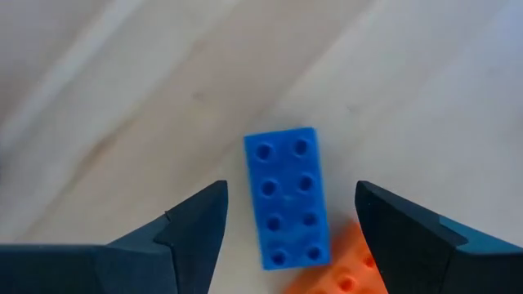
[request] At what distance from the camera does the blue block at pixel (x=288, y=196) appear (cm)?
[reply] 11.4 cm
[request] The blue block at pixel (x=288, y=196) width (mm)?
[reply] 31 mm
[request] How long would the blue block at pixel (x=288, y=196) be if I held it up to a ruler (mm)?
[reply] 61 mm
